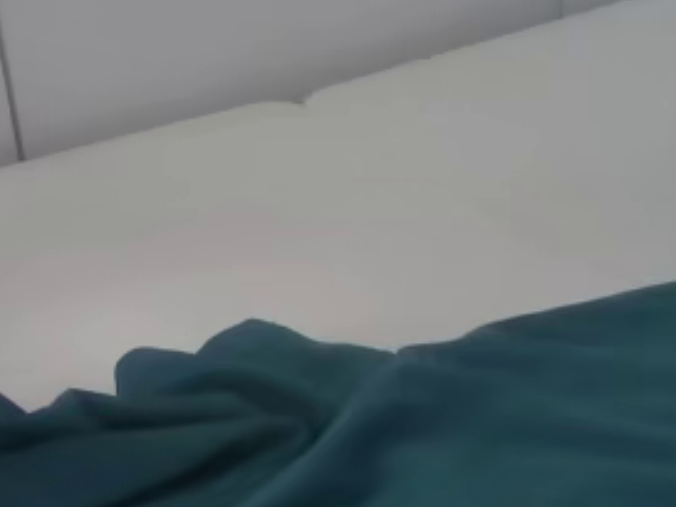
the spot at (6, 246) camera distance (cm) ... 75.8
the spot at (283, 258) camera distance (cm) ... 71.9
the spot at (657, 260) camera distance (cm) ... 68.3
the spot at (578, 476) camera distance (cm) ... 52.3
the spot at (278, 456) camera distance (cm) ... 54.1
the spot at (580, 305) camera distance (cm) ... 64.1
